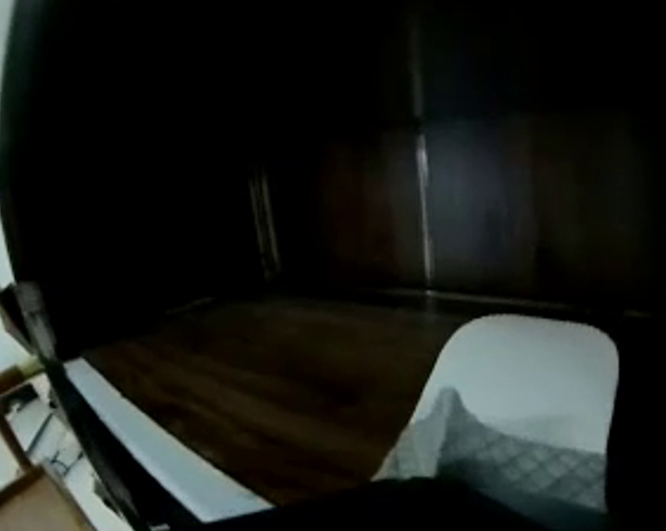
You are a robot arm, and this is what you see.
[request] Compute the depth of the point at (x=270, y=381) in camera coordinates.
[reply] 310 mm
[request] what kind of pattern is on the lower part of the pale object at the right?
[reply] quilted diamond pattern
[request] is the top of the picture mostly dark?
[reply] yes, very dark
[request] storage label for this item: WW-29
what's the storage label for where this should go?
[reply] it should go to WW-29.
[request] Give the depth of the spot at (x=239, y=463) relative to the camera.
[reply] 207 mm
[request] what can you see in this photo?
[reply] a dark brown wood-look surface, a pale rounded object, a white strip, dark panels, some clutter at lower left
